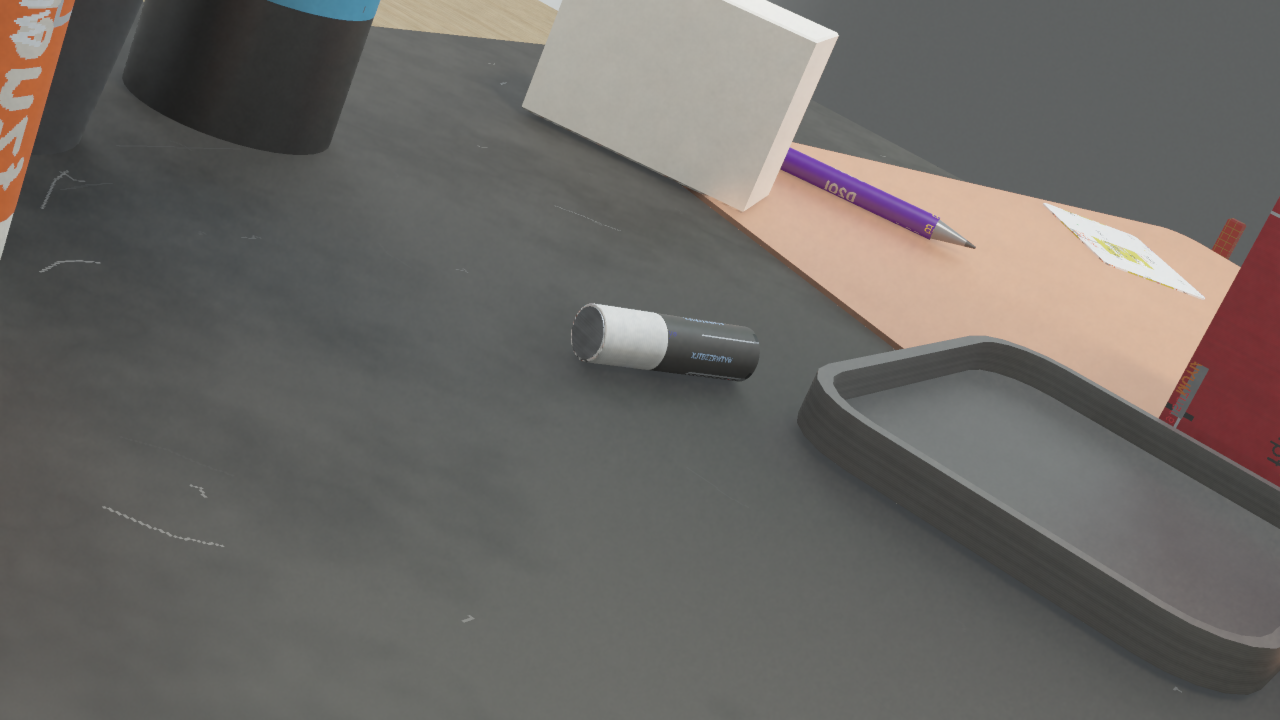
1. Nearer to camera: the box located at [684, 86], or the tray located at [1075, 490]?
tray
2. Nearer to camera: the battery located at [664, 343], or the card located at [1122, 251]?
battery
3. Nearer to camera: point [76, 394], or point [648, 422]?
point [76, 394]
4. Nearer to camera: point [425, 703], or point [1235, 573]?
point [425, 703]
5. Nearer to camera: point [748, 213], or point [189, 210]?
point [189, 210]
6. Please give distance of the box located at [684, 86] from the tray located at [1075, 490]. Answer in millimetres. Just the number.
214
